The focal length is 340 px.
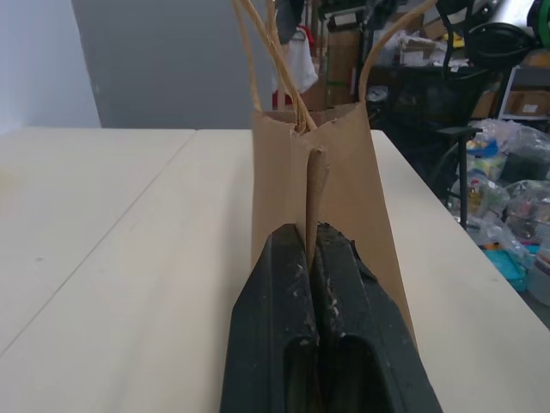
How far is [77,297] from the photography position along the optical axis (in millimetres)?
286

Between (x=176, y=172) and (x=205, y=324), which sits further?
(x=176, y=172)

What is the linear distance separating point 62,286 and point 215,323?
148 mm

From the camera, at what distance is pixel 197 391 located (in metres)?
0.21

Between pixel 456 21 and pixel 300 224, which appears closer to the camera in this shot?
pixel 300 224

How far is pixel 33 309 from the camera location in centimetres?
27.2

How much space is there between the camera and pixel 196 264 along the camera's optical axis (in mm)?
325

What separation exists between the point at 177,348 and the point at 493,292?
269 mm

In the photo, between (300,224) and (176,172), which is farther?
(176,172)

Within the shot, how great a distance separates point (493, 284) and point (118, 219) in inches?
15.80

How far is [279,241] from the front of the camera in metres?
0.08

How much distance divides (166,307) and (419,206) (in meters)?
0.33

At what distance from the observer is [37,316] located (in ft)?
0.87

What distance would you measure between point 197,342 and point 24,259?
21.7cm

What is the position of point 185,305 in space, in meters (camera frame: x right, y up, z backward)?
(-0.072, -0.082, -0.277)

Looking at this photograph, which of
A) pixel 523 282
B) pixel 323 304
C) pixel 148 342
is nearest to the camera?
pixel 323 304

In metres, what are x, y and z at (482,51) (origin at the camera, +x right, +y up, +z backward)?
(0.233, 0.172, -0.373)

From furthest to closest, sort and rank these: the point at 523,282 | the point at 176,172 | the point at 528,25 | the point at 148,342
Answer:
the point at 523,282 → the point at 176,172 → the point at 528,25 → the point at 148,342

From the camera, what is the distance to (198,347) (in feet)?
0.79

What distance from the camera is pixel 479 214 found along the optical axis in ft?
4.24

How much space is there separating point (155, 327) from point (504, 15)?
44.3 cm

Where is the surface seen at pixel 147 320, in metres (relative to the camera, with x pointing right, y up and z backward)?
(-0.098, -0.089, -0.263)

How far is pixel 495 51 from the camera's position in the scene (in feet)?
1.21
